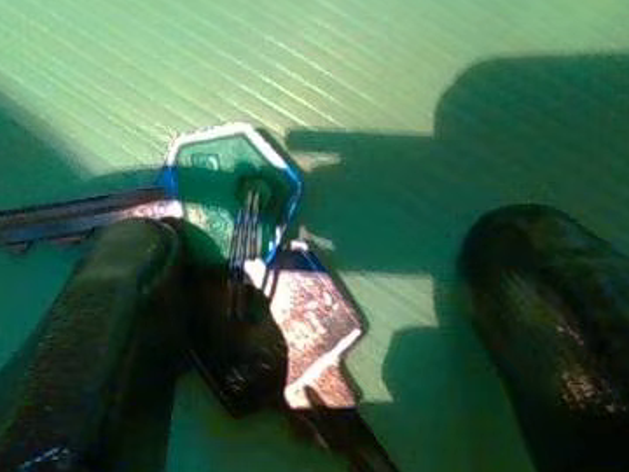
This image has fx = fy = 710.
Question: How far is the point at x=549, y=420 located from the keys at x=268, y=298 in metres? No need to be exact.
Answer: Estimated: 0.04 metres.

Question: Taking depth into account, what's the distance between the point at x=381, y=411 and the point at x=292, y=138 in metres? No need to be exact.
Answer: roughly 0.04 metres

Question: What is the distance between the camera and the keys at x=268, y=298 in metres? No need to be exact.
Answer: Roughly 0.10 metres from the viewpoint.

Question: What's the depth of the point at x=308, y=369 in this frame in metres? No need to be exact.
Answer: 0.10 metres or so.

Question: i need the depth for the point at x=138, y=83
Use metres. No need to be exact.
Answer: Depth: 0.11 metres.

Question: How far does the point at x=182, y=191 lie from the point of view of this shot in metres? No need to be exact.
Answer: About 0.11 metres.

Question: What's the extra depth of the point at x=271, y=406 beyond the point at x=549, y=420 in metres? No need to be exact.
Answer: Estimated 0.03 metres.

